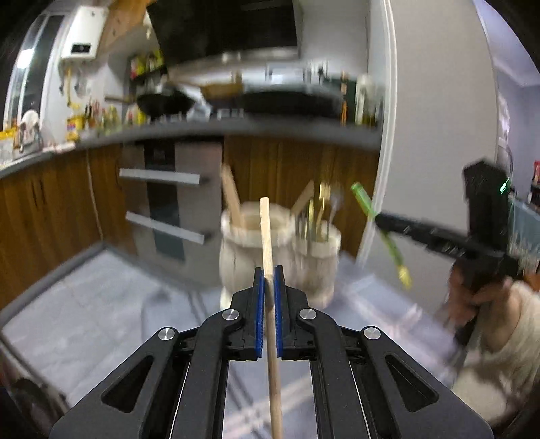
closer to camera: the grey-blue striped cloth at pixel 373,315 or the cream ceramic utensil holder at pixel 243,260? Return JSON.
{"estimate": "cream ceramic utensil holder"}
Now find how far the cream ceramic utensil holder at pixel 243,260 is from the grey-blue striped cloth at pixel 373,315. I need it in inches. Return JSON.
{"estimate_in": 9.6}
What's the range from the camera to the surface at 200,276? I need it in inches. Return JSON.
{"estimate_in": 33.1}
Which of these is closer to the viewer: the surface at 192,75 or the surface at 246,246? Return JSON.
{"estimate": "surface at 246,246"}
From the camera's viewpoint, is the surface at 157,265 closer in than the surface at 336,279? Return JSON.
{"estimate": false}
